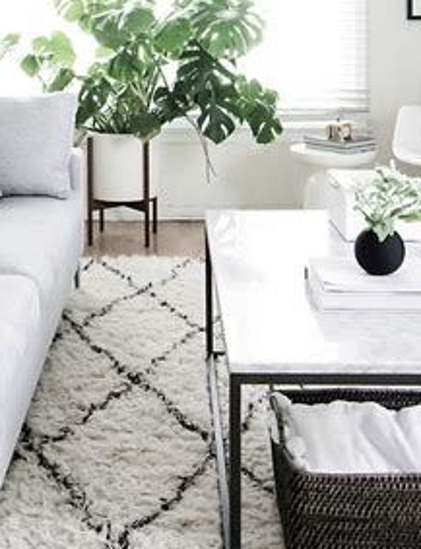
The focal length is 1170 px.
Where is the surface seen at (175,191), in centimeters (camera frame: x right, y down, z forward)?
(-19, -45, 630)

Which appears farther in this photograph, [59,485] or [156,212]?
[156,212]

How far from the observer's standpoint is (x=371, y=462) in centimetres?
230

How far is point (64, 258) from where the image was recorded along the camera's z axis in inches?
139

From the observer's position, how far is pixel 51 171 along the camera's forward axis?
3.93 meters

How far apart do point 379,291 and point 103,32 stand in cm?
324

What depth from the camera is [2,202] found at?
12.4 feet

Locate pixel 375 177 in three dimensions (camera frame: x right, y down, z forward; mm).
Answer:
(369, -218, 2654)

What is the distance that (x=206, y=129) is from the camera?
5589mm

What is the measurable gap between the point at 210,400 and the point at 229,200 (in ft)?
10.7

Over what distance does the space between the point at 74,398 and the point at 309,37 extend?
3489mm

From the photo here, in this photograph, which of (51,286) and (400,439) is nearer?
(400,439)

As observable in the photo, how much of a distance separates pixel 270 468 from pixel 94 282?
2.06m

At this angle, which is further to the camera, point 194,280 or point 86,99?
point 86,99

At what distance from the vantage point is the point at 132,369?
343cm

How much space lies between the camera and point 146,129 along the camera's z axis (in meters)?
5.49

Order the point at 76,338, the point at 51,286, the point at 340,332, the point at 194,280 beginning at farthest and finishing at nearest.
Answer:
the point at 194,280 → the point at 76,338 → the point at 51,286 → the point at 340,332

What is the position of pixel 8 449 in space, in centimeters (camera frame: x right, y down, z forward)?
(-41, 36, 241)

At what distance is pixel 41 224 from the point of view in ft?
11.3

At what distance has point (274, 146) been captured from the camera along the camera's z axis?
6.28 metres

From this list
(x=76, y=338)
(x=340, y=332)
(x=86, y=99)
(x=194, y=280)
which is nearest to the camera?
(x=340, y=332)

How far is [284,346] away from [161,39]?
11.3 feet

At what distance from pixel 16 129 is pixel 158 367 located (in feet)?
3.37
